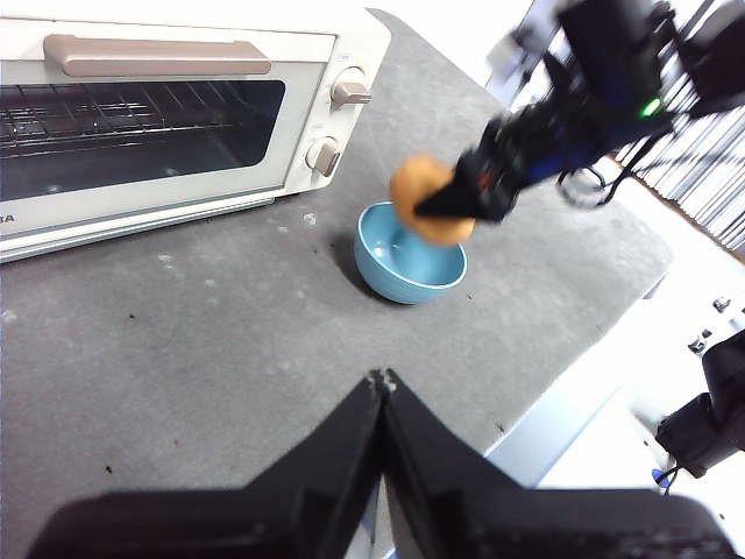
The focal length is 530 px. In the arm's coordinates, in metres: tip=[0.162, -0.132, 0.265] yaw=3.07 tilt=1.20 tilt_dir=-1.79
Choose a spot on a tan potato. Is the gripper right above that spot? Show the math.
Tan potato: pixel (420, 175)
Where the gripper would land: below the picture
Gap right in the picture ≈ 0.092 m
Gap up in the picture ≈ 0.354 m
Picture right, in the arm's axes = (cos(yaw), sin(yaw)) = (cos(3.07), sin(3.07)) = (-0.997, 0.072)
Picture up, in the arm's axes = (-sin(yaw), cos(yaw)) = (-0.072, -0.997)
Move = gap right × picture right + gap up × picture up = 0.092 × (-0.997, 0.072) + 0.354 × (-0.072, -0.997) = (-0.117, -0.346) m
Goal = tip + move = (0.162, -0.132) + (-0.117, -0.346) = (0.045, -0.478) m
Distance to move = √((-0.117)² + (-0.346)²) = 0.365 m
Lined up (within 0.02 m)? 0.365 ≥ 0.02, so no
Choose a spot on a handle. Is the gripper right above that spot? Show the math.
Handle: pixel (82, 57)
Where the gripper would land: below the picture
Gap right in the picture ≈ -0.149 m
Gap up in the picture ≈ 0.221 m
Picture right, in the arm's axes = (cos(yaw), sin(yaw)) = (cos(3.07), sin(3.07)) = (-0.997, 0.072)
Picture up, in the arm's axes = (-sin(yaw), cos(yaw)) = (-0.072, -0.997)
Move = gap right × picture right + gap up × picture up = -0.149 × (-0.997, 0.072) + 0.221 × (-0.072, -0.997) = (0.133, -0.231) m
Goal = tip + move = (0.162, -0.132) + (0.133, -0.231) = (0.295, -0.363) m
Distance to move = √(0.133² + (-0.231)²) = 0.267 m
Lined up (within 0.02 m)? 0.267 ≥ 0.02, so no
